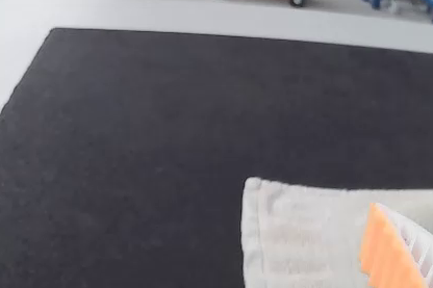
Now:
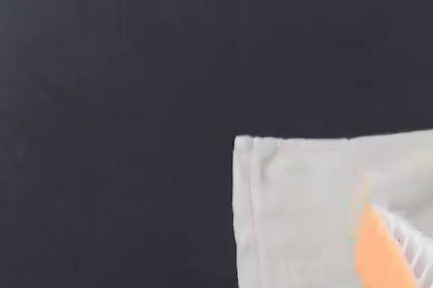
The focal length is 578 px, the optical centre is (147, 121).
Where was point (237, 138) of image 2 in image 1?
[248, 179]
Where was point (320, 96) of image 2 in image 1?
[324, 161]
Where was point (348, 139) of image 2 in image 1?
[347, 190]
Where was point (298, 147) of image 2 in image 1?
[303, 191]
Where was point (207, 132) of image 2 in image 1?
[222, 176]
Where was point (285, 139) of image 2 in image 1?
[291, 184]
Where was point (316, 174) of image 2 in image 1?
[319, 211]
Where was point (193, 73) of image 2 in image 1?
[212, 137]
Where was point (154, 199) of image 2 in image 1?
[170, 214]
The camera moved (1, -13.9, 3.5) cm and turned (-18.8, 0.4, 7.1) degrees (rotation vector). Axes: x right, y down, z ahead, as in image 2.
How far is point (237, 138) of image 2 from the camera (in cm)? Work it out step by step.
In image 1: (248, 179)
Lens distortion: small
Corrected for the turn = (248, 179) rotated by (18.8, -0.4, -7.1) degrees = (241, -26)
Parallax in y = -26 - 138 = -164 px
Pixels from centre = -26 - 121 = -147 px
Depth = (focal length * move down - pixels from centre * move ahead) / parallax = (578 * (-13.9) - (-147) * 3.5) / (-164) = (-8034.2 - (-514.5)) / (-164) = -7519.7 / (-164) = 45.9 cm
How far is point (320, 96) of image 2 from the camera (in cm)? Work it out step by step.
In image 1: (324, 161)
Lens distortion: too large to triangulate
Estimated depth ~ 49.9 cm
